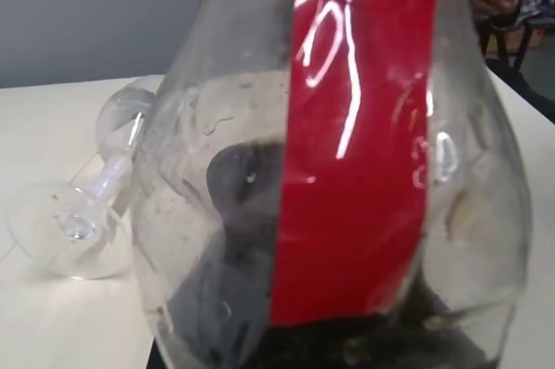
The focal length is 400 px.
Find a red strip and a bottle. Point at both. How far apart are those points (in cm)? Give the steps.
Red strip: at (354, 184), depth ~ 5.7 cm
Bottle: at (332, 220), depth ~ 5.7 cm
Gap across the image ~ 0.6 cm
Depth gap = 5.7 - 5.7 = 0.0 cm
Straight-line distance = sqrt(gap across the image**2 + depth gap**2) = sqrt(0.6**2 + 0.0**2) = 0.6 cm
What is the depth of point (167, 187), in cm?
12.2
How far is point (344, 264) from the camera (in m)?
0.06
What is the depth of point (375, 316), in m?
0.06
